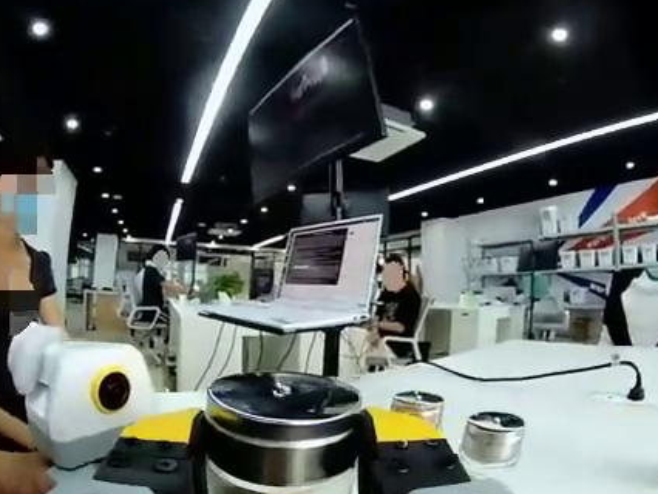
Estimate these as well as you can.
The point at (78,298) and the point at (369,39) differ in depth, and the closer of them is the point at (369,39).
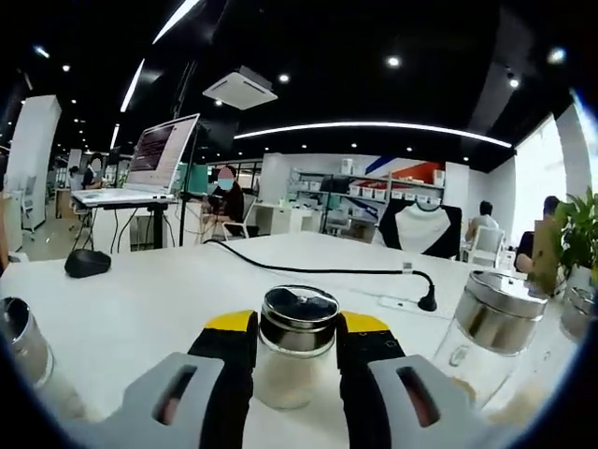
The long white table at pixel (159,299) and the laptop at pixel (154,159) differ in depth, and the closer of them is the long white table.
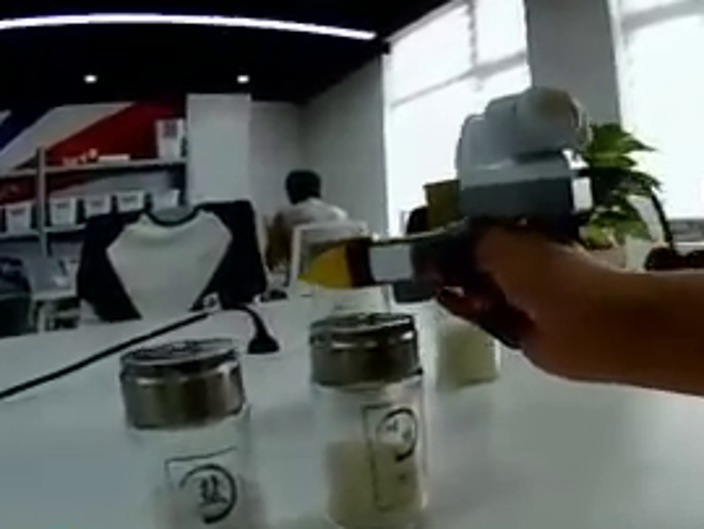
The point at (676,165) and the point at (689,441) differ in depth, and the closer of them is the point at (689,441).
